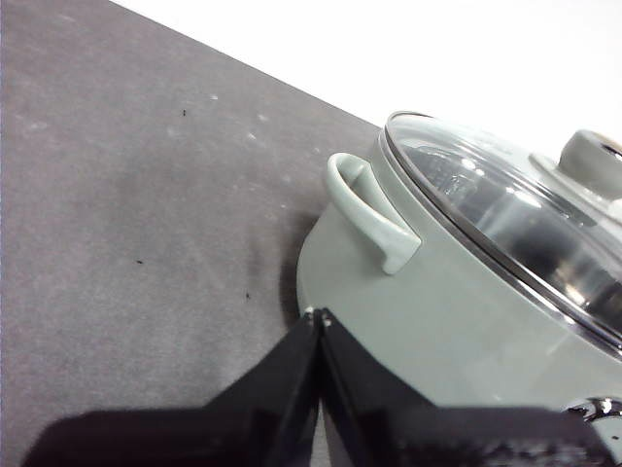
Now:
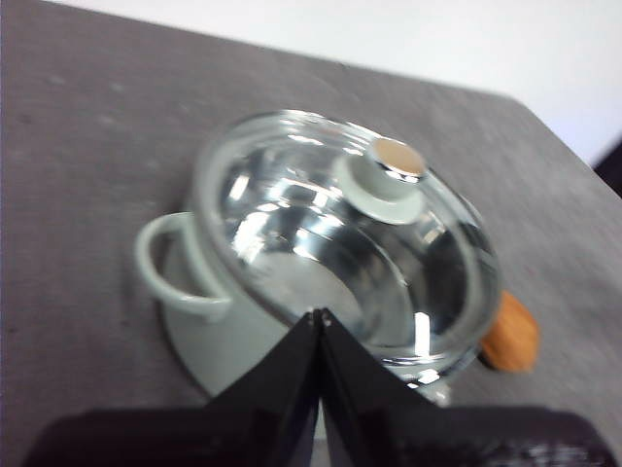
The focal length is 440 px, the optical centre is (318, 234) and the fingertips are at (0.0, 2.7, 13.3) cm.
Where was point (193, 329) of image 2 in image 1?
[356, 283]
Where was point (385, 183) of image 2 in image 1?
[608, 167]
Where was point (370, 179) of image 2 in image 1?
[586, 165]
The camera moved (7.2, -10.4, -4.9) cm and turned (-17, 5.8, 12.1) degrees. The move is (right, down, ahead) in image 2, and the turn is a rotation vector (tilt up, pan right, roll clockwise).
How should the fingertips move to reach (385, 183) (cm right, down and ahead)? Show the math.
In image 1: (608, 167)
Lens distortion: small
Corrected for the turn = (608, 167) rotated by (17, -5.8, -12.1) degrees = (541, -29)
Disparity in y = -29 − 183 = -212 px
Pixels from centre = -29 − 234 = -263 px
Depth = (focal length × move down − pixels from centre × move ahead) ÷ disparity = (440 × (-10.4) − (-263) × (-4.9)) ÷ (-212) = (-4576 − 1288.7) ÷ (-212) = -5864.7 ÷ (-212) = 27.7 cm
Right of the camera = (x − centre x) × depth ÷ focal length = (385 − 318) × 27.7 ÷ 440 = 4.2 cm
Down from the camera = (y − centre y) × depth ÷ focal length = (183 − 234) × 27.7 ÷ 440 = -3.2 cm
From the fingertips = (right, down, depth) − fingertips = (4.2, -3.2, 27.7) − (0.0, 2.7, 13.3) = (4.2, -5.9, 14.4) cm
Between the fingers? no
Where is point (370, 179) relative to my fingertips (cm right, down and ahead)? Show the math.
In image 1: (586, 165)
Lens distortion: small
Corrected for the turn = (586, 165) rotated by (17, -5.8, -12.1) degrees = (519, -27)
Disparity in y = -27 − 179 = -206 px
Pixels from centre = -27 − 234 = -261 px
Depth = (focal length × move down − pixels from centre × move ahead) ÷ disparity = (440 × (-10.4) − (-261) × (-4.9)) ÷ (-206) = (-4576 − 1278.9) ÷ (-206) = -5854.9 ÷ (-206) = 28.4 cm
Right of the camera = (x − centre x) × depth ÷ focal length = (370 − 318) × 28.4 ÷ 440 = 3.4 cm
Down from the camera = (y − centre y) × depth ÷ focal length = (179 − 234) × 28.4 ÷ 440 = -3.5 cm
From the fingertips = (right, down, depth) − fingertips = (3.4, -3.5, 28.4) − (0.0, 2.7, 13.3) = (3.4, -6.2, 15.1) cm
Between the fingers? no
